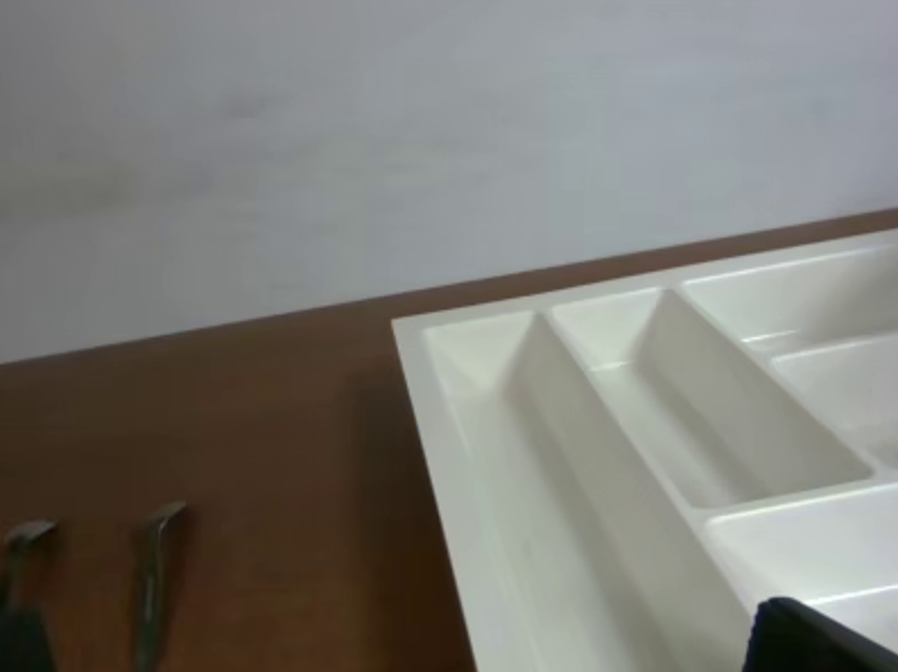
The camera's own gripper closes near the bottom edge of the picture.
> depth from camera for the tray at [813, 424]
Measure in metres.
The image puts the tray at [813, 424] at a depth of 0.318 m.
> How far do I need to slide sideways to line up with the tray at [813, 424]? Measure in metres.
The lateral move that lines the hand up with the tray at [813, 424] is 0.178 m to the right.
